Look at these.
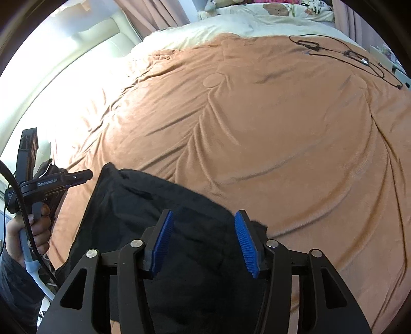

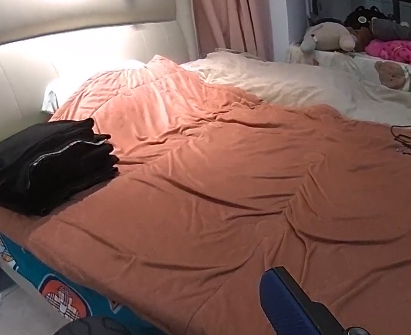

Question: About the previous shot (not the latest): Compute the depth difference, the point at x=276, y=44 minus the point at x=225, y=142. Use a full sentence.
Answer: Along the optical axis, the point at x=276, y=44 lies beyond the point at x=225, y=142 by 114 millimetres.

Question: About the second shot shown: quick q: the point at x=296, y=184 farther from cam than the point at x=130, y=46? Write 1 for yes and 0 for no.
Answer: 0

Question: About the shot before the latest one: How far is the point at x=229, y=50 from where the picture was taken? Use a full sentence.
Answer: Seen from the camera, the point at x=229, y=50 lies at a depth of 447 millimetres.

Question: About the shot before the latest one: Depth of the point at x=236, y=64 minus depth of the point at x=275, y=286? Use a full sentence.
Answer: How much farther the point at x=236, y=64 is than the point at x=275, y=286 from the camera: 333 millimetres.

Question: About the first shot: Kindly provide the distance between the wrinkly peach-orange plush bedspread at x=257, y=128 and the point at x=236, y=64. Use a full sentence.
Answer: Between the wrinkly peach-orange plush bedspread at x=257, y=128 and the point at x=236, y=64, the distance is 269 millimetres.

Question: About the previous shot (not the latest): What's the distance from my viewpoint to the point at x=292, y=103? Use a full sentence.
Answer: The estimated depth of the point at x=292, y=103 from the camera is 251 millimetres.

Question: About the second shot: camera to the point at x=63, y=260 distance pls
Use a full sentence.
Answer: The z-distance from the camera to the point at x=63, y=260 is 473 millimetres.

